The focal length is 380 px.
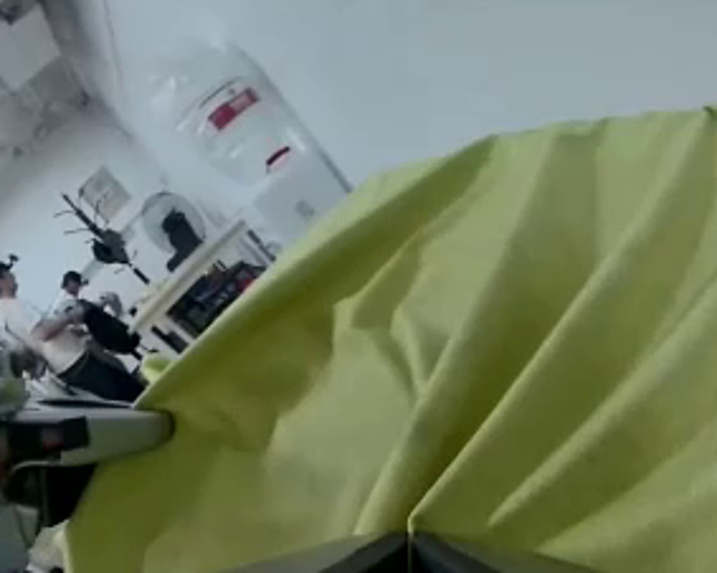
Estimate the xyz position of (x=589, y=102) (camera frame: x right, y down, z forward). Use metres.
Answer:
(0.324, -0.281, 0.480)

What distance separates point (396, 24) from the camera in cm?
65.2

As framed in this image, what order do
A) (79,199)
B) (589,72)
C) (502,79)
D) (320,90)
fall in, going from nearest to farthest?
(589,72), (502,79), (320,90), (79,199)

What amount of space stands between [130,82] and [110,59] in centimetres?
25.9

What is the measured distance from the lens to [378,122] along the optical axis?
3.013 feet

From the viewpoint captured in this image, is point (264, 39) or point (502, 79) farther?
point (264, 39)

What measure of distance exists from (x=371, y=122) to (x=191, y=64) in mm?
637

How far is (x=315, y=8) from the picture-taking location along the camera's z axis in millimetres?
769

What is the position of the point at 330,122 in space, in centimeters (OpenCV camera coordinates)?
(-8.6, -46.6, 108.1)

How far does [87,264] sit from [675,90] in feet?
17.477

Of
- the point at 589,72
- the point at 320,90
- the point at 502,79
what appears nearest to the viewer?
the point at 589,72

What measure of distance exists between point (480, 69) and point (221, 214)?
3.553 metres

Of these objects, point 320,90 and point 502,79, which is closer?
point 502,79

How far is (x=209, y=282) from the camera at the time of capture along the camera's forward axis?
3499 mm

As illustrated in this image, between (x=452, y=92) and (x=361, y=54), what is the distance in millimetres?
242

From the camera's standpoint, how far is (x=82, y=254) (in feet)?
13.867

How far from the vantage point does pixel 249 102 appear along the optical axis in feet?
3.850

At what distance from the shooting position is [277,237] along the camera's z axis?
1252 millimetres

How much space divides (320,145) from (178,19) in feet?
2.505

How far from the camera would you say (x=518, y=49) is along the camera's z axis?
1.679ft

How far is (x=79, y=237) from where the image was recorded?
4.186 meters

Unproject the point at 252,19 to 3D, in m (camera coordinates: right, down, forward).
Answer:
(-0.306, -0.729, 0.964)
